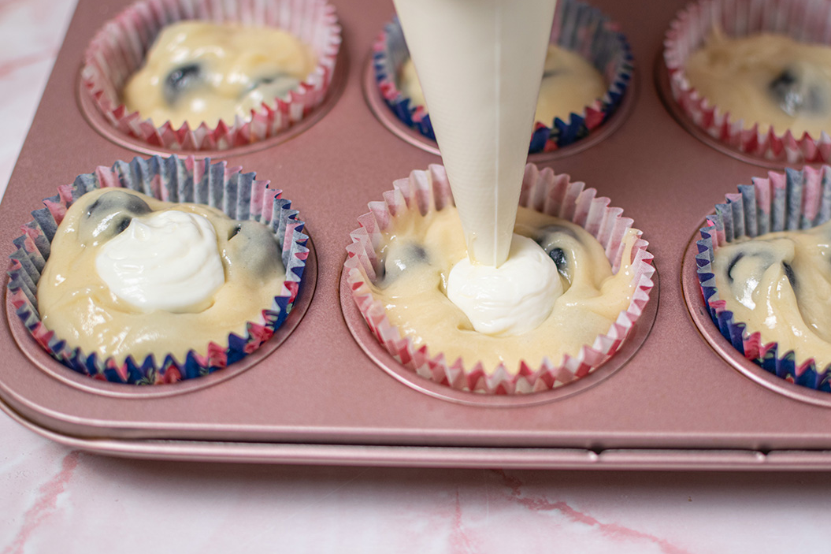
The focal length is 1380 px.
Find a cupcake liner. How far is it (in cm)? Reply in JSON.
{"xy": [534, 198], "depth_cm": 33.0}
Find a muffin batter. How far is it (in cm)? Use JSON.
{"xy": [452, 329], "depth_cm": 30.2}
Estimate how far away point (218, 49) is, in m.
0.371
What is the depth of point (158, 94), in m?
0.366
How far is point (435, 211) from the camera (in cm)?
32.9
